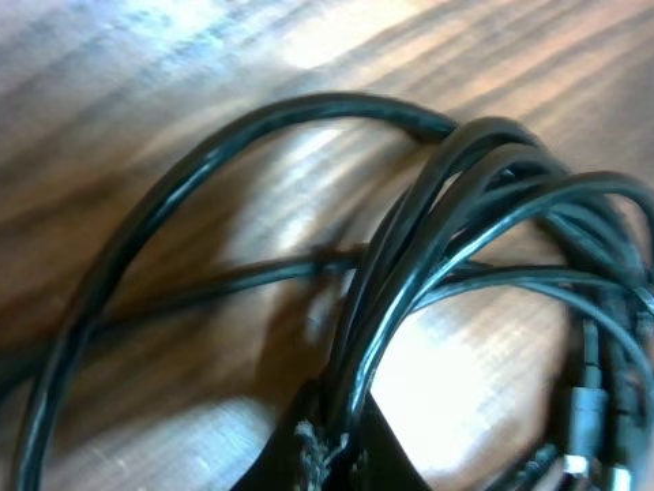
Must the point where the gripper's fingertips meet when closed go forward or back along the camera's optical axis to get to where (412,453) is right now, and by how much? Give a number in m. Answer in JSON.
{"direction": "forward", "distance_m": 0.026}

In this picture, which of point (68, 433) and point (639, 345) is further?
point (639, 345)

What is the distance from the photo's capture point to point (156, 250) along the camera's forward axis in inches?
3.37

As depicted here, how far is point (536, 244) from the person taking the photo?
11.9 centimetres

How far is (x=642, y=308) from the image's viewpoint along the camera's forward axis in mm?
131

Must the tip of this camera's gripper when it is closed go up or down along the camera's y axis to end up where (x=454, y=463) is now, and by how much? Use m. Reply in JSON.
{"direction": "down", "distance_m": 0.030}

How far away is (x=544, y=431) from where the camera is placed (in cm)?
13.8

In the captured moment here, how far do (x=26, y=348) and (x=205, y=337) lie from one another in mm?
31

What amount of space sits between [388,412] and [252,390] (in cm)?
3.8

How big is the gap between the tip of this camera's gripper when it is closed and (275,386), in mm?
16

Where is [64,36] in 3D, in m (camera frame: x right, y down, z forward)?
(-0.043, -0.034, 0.073)

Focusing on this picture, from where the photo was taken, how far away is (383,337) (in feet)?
0.27

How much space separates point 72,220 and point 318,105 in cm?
5.0

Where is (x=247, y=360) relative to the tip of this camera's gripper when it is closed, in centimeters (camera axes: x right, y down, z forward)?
(-2.0, -0.9, 0.3)

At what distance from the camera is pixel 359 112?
3.60 inches

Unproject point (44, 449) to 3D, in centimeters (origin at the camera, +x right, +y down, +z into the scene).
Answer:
(-5.3, 3.8, 8.4)

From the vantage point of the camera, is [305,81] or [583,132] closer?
[305,81]

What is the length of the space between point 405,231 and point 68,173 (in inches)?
2.45

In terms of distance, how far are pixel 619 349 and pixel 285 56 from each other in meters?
0.13

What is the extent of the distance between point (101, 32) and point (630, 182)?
0.13 m

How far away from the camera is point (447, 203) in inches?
3.48

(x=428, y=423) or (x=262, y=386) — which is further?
(x=428, y=423)

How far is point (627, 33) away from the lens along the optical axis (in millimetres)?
115

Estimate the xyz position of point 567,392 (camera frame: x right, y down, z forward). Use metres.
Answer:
(0.074, 0.045, 0.132)

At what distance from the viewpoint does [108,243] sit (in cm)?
8.2
